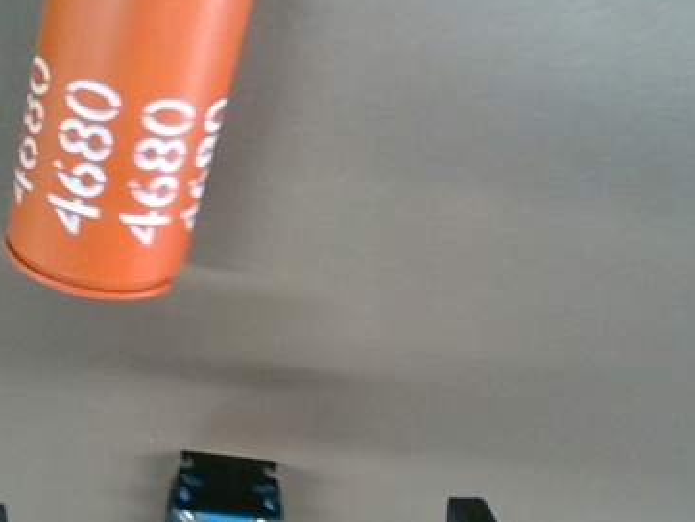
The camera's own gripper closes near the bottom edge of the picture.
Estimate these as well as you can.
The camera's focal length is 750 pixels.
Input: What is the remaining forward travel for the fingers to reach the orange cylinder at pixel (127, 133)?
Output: 0.3 in.
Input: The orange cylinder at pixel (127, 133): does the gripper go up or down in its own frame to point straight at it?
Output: Up.
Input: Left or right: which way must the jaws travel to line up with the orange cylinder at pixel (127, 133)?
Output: Left.
